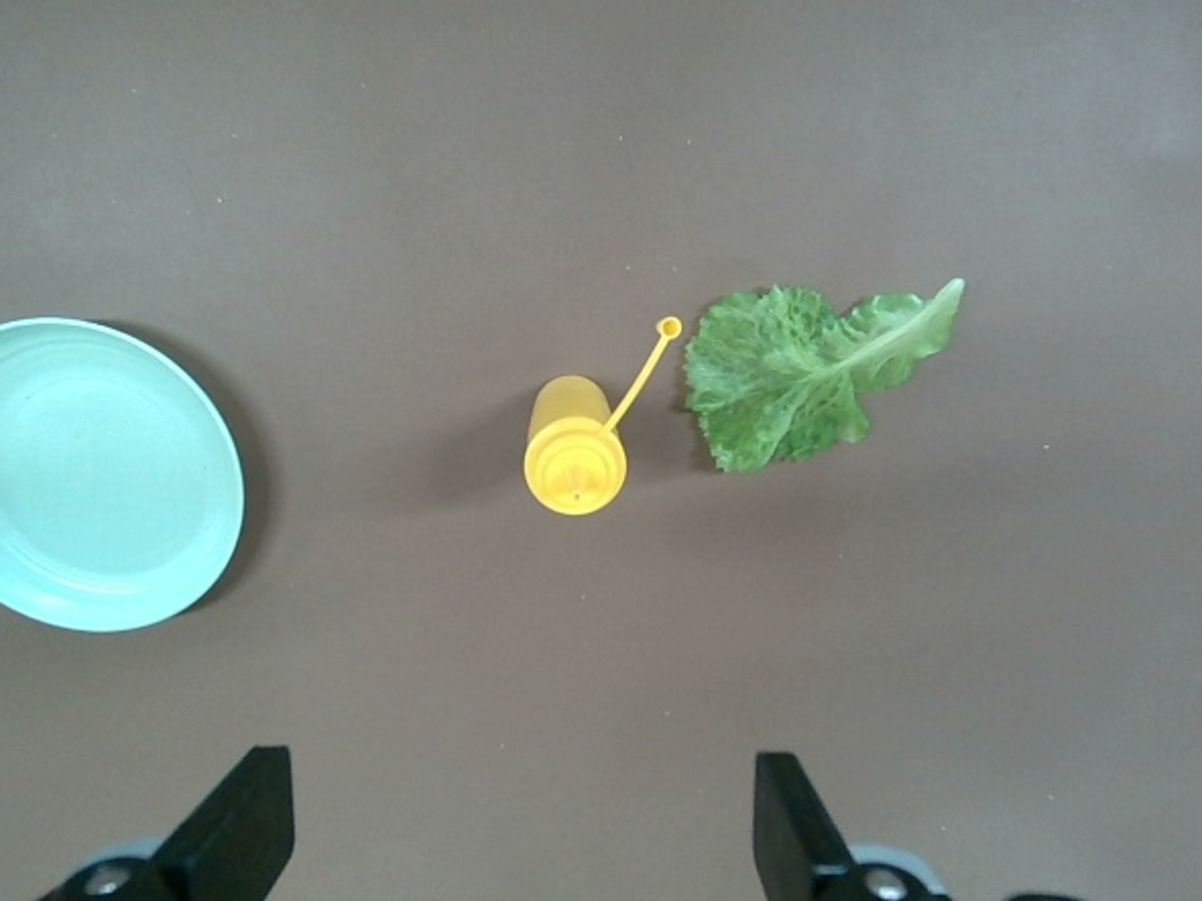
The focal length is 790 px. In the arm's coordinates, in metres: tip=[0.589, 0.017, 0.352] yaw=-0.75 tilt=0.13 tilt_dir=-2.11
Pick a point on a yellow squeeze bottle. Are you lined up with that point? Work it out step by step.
Yellow squeeze bottle: at (574, 460)
Going straight down, the gripper lands at: (541, 504)
Error right in the image ≈ 0.015 m
Error up in the image ≈ 0.021 m
Image right, in the arm's axes = (cos(yaw), sin(yaw)) = (cos(-0.75), sin(-0.75)) = (0.732, -0.682)
Image up, in the arm's axes = (-sin(yaw), cos(yaw)) = (0.682, 0.732)
Move = error right × image right + error up × image up = 0.015 × (0.732, -0.682) + 0.021 × (0.682, 0.732) = (0.025, 0.005) m
New position = tip + move = (0.589, 0.017) + (0.025, 0.005) = (0.614, 0.022) m
Length of the move = √(0.025² + 0.005²) = 0.025 m
Lined up (within 0.02 m)? 0.025 ≥ 0.02, so no
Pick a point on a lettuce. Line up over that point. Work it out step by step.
Lettuce: at (777, 369)
Going straight down, the gripper lands at: (541, 504)
Error right in the image ≈ 0.143 m
Error up in the image ≈ 0.047 m
Image right, in the arm's axes = (cos(yaw), sin(yaw)) = (cos(-0.75), sin(-0.75)) = (0.732, -0.682)
Image up, in the arm's axes = (-sin(yaw), cos(yaw)) = (0.682, 0.732)
Move = error right × image right + error up × image up = 0.143 × (0.732, -0.682) + 0.047 × (0.682, 0.732) = (0.137, -0.063) m
New position = tip + move = (0.589, 0.017) + (0.137, -0.063) = (0.726, -0.046) m
Length of the move = √(0.137² + (-0.063)²) = 0.151 m
Lined up before moving (within 0.02 m)? 0.151 ≥ 0.02, so no
